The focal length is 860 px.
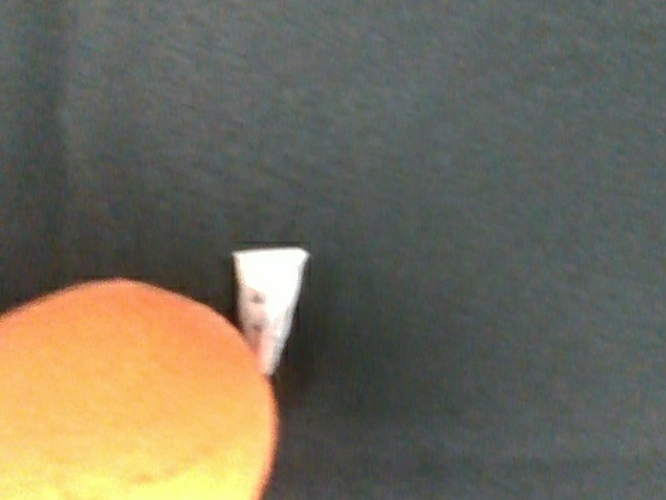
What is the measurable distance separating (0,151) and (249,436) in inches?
3.89

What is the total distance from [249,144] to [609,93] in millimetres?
89

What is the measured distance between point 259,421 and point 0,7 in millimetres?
121

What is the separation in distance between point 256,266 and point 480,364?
5.9cm

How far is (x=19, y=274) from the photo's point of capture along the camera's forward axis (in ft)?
0.713

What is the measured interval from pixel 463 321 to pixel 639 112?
0.217ft

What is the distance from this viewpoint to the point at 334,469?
21.1cm

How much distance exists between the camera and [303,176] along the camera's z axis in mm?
212

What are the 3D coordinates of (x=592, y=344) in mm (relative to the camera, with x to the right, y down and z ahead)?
(63, 23, 207)

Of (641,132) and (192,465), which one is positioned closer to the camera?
(192,465)

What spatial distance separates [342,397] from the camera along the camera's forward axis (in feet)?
0.693

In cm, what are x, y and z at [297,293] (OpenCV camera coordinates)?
(-0.9, 1.1, 21.2)

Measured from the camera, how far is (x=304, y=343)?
0.696ft

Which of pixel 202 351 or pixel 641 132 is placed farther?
pixel 641 132

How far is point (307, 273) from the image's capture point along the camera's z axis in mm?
212

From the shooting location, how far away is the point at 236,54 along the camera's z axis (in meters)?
0.214

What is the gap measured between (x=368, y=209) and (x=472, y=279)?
0.031 meters

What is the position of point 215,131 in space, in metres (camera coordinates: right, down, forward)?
(-0.029, -0.029, 0.214)

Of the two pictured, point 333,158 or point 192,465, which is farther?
point 333,158

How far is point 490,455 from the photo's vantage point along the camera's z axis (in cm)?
20.9

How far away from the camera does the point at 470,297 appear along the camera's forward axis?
0.209 m
